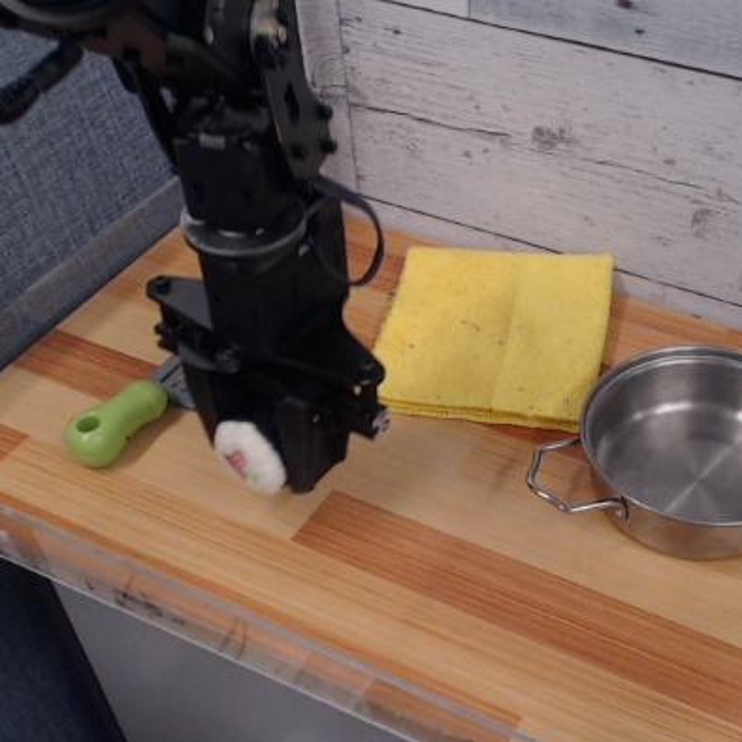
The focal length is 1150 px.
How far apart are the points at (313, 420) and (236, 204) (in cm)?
8.2
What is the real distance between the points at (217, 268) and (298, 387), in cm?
5.0
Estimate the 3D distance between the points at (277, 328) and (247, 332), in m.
0.011
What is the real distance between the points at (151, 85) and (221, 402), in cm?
12.9
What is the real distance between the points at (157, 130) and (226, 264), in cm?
4.8
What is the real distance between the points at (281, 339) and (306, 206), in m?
0.047
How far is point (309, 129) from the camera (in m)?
0.366
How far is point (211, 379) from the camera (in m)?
0.425
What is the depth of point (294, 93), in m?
0.351
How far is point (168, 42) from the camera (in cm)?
29.3
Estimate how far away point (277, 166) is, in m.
0.364
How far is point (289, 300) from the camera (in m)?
0.395
